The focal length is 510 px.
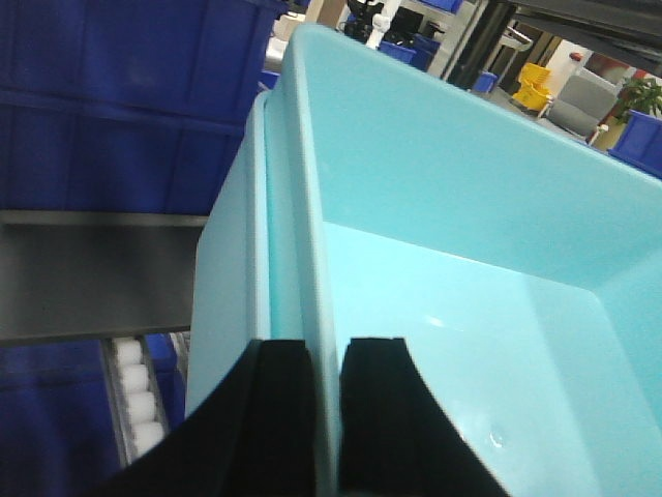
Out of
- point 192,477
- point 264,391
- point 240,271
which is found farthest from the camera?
point 240,271

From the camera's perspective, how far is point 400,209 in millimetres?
274

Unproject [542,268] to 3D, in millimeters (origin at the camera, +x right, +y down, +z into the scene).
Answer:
(143, 28, 332)

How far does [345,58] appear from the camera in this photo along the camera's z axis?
0.715ft

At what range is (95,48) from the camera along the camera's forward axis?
1.903 ft

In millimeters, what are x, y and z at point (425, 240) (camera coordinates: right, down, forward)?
(60, 9, 292)

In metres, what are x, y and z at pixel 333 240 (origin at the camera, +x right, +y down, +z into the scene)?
(0.007, 0.008, 0.270)

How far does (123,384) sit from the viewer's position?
518 mm

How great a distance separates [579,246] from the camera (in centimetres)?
32.4

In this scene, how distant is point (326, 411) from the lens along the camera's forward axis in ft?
0.318

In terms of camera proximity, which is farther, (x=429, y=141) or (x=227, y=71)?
(x=227, y=71)

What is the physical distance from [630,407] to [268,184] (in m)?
0.274

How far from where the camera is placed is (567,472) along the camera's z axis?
0.265 m

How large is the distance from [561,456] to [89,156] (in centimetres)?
60.5

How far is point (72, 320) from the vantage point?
1.797 feet

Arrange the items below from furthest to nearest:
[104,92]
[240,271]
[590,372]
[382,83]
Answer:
[104,92]
[590,372]
[382,83]
[240,271]

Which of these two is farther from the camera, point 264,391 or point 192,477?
point 264,391

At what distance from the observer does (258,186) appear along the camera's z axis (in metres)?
0.169

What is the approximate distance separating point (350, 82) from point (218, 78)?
0.491 m

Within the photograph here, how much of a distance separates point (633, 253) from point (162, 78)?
1.770 feet

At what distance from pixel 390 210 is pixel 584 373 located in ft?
0.512
